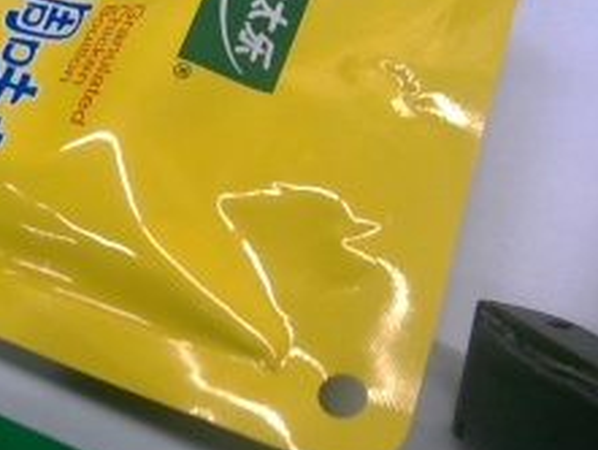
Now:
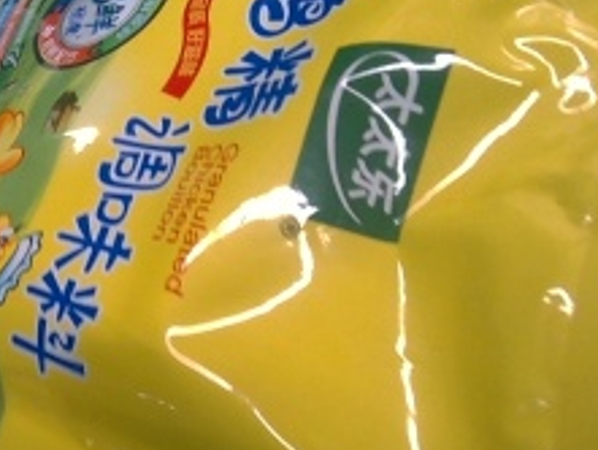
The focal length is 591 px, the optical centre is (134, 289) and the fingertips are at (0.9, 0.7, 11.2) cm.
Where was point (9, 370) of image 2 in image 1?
out of view
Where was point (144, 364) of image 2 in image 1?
[44, 183]
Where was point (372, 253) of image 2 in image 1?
[250, 99]
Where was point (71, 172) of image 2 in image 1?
out of view
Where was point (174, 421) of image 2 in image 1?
[64, 231]
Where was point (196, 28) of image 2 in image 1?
out of view
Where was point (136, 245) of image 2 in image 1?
[42, 84]
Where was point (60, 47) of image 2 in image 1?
out of view
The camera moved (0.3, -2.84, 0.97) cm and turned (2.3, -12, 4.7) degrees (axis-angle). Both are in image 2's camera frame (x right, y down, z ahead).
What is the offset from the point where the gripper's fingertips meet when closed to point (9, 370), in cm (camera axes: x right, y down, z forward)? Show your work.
In image 1: out of view, so can't triangulate
Depth ≈ 12.1 cm
Right of the camera = (x - centre x) × depth / focal length = (9 - 134) × 12.1 / 591 = -2.6 cm
Down from the camera = (y - centre y) × depth / focal length = (370 - 289) × 12.1 / 591 = 1.7 cm
Offset = (right, down, depth) - fingertips = (-2.6, 1.7, 12.1) - (0.9, 0.7, 11.2) = (-3.5, 1.0, 0.9) cm
Between the fingers? maybe
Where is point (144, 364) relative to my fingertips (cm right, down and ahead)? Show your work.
In image 1: (44, 183)
Lens distortion: small
With the camera's turn undone = (44, 183) rotated by (-2.3, 12, -4.7) degrees = (161, 211)
Parallax in y = 211 - 364 = -153 px
Pixels from centre = 211 - 289 = -78 px
Depth = (focal length × move down - pixels from centre × move ahead) / parallax = (591 × (-2.84) - (-78) × 0.97) / (-153) = (-1678.44 - (-75.66)) / (-153) = -1602.78 / (-153) = 10.5 cm
Right of the camera = (x - centre x) × depth / focal length = (144 - 134) × 10.5 / 591 = 0.2 cm
Down from the camera = (y - centre y) × depth / focal length = (364 - 289) × 10.5 / 591 = 1.3 cm
Offset = (right, down, depth) - fingertips = (0.2, 1.3, 10.5) - (0.9, 0.7, 11.2) = (-0.7, 0.6, -0.7) cm
Between the fingers? yes
